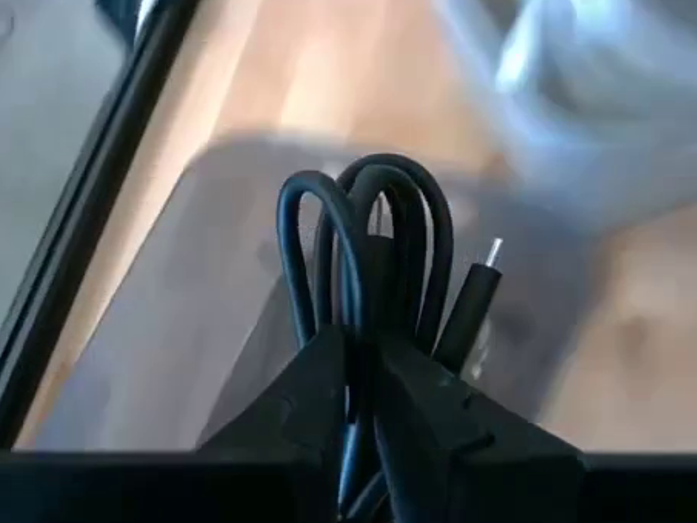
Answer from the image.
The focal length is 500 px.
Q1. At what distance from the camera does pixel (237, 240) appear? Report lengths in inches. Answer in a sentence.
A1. Measured from the camera, pixel (237, 240) is 10.3 inches away.

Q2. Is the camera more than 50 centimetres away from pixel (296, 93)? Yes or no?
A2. no

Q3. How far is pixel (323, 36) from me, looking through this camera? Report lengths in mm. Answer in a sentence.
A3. Looking through the camera, pixel (323, 36) is about 307 millimetres away.

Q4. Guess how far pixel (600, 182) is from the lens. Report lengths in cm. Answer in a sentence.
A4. Pixel (600, 182) appears at a camera distance of 20.1 centimetres.

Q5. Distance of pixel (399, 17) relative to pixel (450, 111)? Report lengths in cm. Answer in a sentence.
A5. As the crow flies, pixel (450, 111) to pixel (399, 17) is 7.9 centimetres.

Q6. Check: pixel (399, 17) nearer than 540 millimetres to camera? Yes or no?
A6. yes

